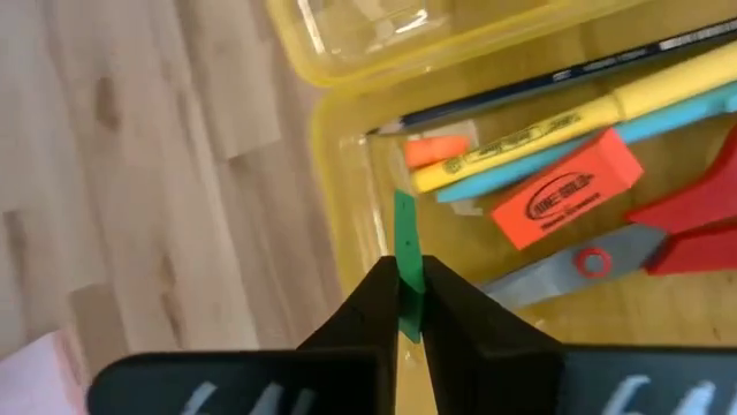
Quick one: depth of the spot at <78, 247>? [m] 0.228 m
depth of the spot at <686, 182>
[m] 0.128 m
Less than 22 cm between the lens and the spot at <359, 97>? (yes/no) yes
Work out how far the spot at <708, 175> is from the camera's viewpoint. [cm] 11.9 cm
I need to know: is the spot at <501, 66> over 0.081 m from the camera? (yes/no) yes
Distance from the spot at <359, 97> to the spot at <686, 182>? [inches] 5.0 in
